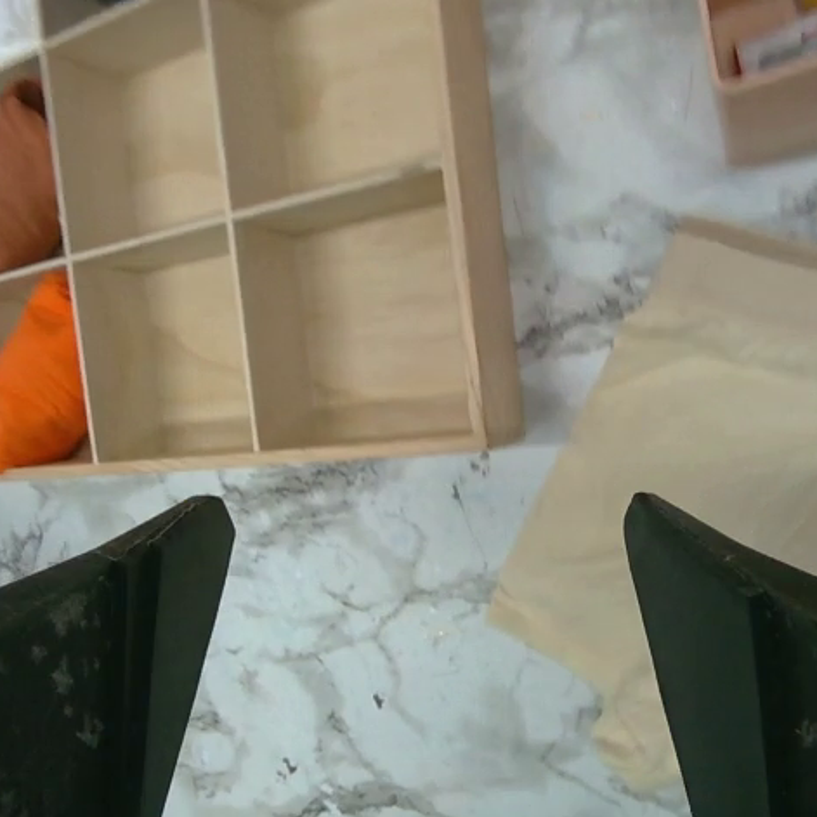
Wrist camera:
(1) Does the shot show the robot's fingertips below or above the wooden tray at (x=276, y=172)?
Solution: below
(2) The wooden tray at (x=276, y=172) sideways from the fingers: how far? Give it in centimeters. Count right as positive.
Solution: -8.0
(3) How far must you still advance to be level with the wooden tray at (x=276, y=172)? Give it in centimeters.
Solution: 22.8
